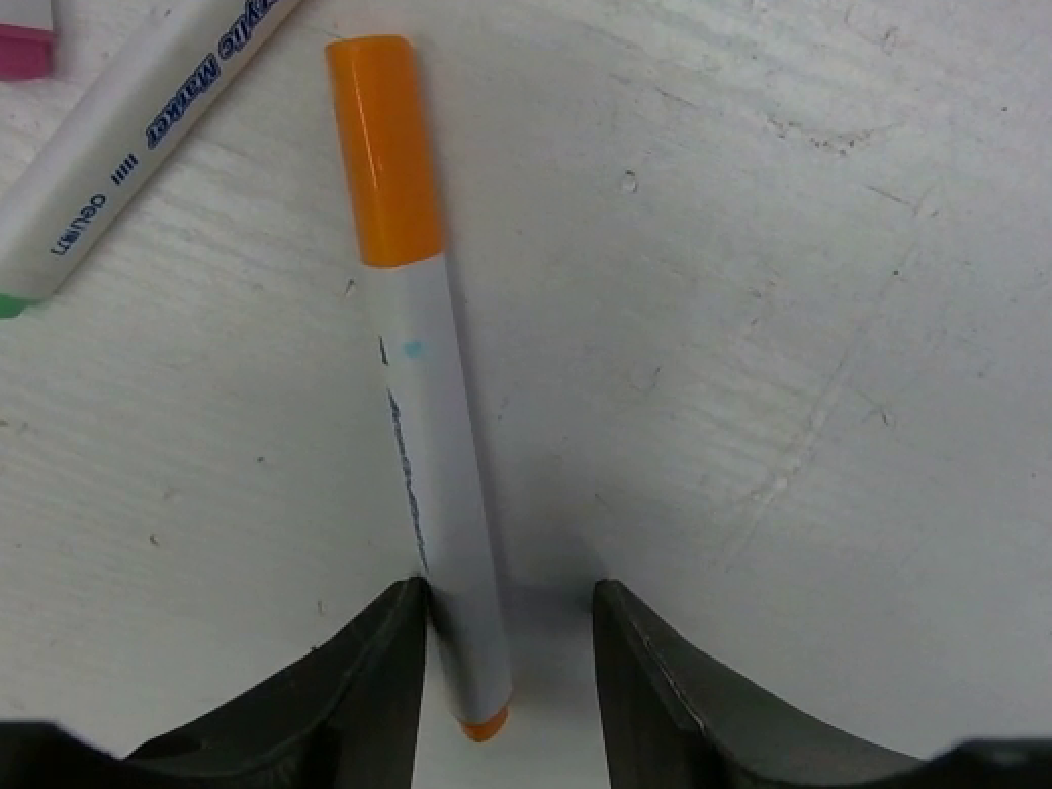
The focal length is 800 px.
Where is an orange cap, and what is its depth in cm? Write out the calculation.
Position in the image: (373, 71)
Edges: (366, 37), (406, 264)
Size in pixels = √((406 − 366)² + (264 − 37)²) = 230 px
Real size ≈ 3.1 cm
Depth = focal length × real size ÷ size in pixels = 800 × 3.1 ÷ 230 = 10.8 cm
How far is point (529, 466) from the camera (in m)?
0.14
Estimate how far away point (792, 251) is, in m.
0.12
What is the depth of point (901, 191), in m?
0.12
